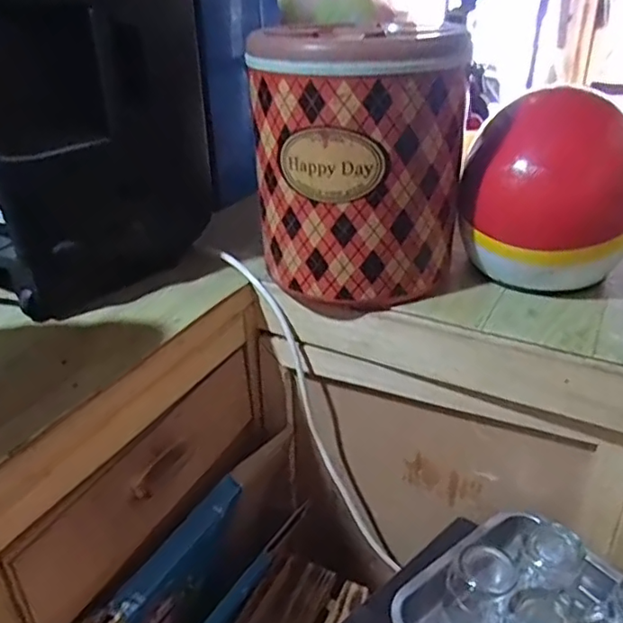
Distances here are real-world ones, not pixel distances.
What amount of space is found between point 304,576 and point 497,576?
333mm

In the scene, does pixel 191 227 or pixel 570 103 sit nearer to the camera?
pixel 570 103

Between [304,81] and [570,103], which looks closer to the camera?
[304,81]

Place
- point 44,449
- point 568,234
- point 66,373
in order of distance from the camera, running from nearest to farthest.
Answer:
1. point 44,449
2. point 66,373
3. point 568,234

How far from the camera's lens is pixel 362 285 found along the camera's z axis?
734mm

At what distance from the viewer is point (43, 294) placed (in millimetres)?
744

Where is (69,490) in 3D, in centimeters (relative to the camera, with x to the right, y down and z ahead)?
(-25.4, 18.8, 62.0)

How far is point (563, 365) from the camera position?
672 millimetres

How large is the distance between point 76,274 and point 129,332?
122mm

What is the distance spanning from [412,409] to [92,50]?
23.70 inches

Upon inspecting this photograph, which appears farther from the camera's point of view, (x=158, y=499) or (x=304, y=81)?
(x=158, y=499)

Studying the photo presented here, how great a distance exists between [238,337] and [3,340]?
0.986 ft

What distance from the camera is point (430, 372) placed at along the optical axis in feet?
2.494

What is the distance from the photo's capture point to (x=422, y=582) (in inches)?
28.61

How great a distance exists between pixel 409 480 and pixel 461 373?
23.8 centimetres

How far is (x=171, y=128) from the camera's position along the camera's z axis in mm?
762

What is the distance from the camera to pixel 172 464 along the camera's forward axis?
2.443ft

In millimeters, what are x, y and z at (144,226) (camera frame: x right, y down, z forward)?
(-230, -117, 812)

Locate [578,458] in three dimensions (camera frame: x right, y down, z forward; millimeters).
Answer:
(335, 185, 741)

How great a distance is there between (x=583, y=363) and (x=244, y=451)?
540 millimetres

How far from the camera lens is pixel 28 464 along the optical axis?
57.1 cm

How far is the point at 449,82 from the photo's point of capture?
656 millimetres

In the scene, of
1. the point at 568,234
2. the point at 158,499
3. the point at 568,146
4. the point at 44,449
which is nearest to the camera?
the point at 44,449
